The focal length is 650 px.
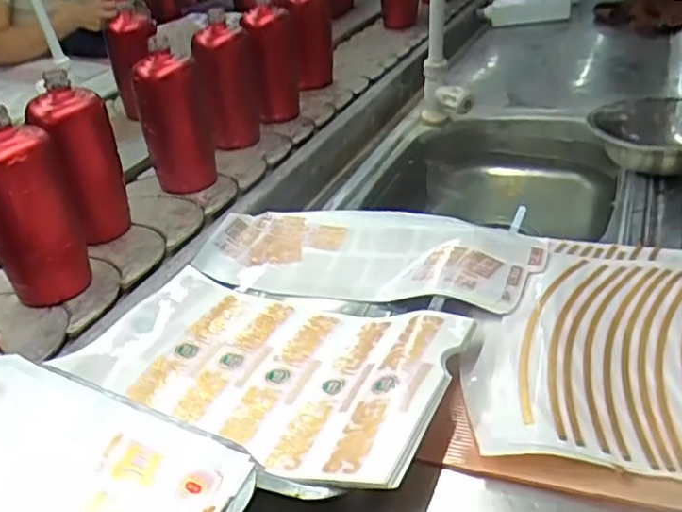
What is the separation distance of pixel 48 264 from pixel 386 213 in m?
0.351

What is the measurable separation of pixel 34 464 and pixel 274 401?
6.87 inches

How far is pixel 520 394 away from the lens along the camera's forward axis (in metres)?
0.468

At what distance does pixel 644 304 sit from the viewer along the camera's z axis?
0.535 meters

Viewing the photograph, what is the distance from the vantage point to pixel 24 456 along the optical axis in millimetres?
418

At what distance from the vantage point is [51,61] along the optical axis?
52.26 inches

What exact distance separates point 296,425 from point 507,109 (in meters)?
0.733

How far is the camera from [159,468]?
0.388m

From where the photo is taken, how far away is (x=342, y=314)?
59.6cm

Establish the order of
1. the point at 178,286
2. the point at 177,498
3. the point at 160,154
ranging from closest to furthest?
the point at 177,498, the point at 178,286, the point at 160,154

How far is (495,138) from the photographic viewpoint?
104.5 cm

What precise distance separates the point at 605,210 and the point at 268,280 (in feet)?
1.496

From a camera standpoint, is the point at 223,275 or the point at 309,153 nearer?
the point at 223,275

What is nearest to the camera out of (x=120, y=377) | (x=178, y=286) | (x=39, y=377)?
(x=39, y=377)

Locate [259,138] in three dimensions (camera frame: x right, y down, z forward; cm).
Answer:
(-13.0, -18.7, 102.7)

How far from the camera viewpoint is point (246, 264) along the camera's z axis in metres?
0.694

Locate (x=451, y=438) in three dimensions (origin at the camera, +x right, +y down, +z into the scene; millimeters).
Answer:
(76, 127, 454)

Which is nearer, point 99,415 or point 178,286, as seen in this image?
point 99,415

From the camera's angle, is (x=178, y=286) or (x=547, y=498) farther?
(x=178, y=286)

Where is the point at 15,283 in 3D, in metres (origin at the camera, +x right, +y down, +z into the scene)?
(-0.329, 0.028, 0.638)

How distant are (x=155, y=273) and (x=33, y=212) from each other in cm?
13.2

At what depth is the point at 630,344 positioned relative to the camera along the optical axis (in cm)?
49.6

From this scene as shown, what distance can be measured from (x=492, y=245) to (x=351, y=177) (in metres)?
0.373
